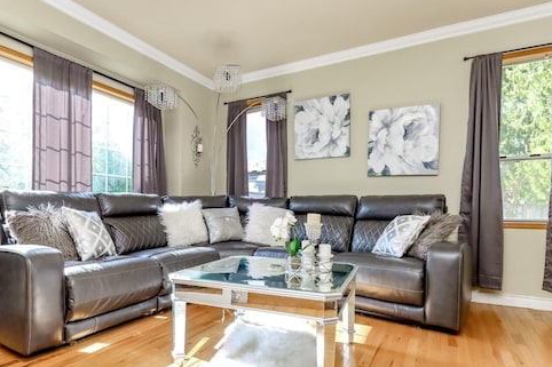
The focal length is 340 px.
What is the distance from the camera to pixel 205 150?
4695 mm

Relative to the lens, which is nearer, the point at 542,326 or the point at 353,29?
the point at 542,326

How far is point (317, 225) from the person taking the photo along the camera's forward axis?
2129mm

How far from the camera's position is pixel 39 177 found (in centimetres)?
273

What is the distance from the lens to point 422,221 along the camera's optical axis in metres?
2.88

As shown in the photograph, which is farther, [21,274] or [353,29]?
[353,29]

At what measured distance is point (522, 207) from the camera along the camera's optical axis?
11.0ft

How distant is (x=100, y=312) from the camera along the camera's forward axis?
2.01 metres

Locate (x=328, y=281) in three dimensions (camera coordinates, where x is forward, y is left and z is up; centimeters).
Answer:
(177, -26, -51)

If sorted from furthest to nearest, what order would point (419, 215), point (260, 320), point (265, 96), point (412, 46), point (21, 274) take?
point (265, 96)
point (412, 46)
point (419, 215)
point (260, 320)
point (21, 274)

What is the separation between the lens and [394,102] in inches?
150

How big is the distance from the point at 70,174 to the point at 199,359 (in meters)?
2.15

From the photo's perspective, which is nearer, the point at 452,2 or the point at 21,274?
the point at 21,274

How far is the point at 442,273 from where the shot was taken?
242 centimetres

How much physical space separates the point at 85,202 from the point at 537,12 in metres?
4.17

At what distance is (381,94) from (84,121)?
3047 millimetres

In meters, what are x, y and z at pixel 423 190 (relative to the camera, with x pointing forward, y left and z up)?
(3.66, -1.46, -0.08)

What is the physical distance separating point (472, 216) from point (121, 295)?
307 centimetres

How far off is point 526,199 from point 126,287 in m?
3.46

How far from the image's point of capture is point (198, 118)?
4.56 metres

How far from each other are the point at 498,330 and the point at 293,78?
3.22 metres

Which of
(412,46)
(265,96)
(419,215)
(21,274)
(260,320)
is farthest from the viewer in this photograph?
(265,96)

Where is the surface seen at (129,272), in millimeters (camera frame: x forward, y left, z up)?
(2204, 991, -604)
